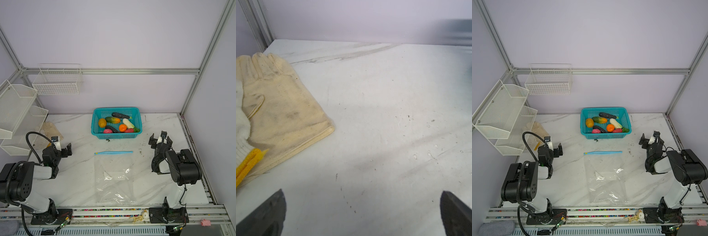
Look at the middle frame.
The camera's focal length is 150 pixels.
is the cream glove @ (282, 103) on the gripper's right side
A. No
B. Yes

A.

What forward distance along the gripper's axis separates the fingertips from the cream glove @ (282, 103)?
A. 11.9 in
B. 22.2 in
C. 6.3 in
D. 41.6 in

C.

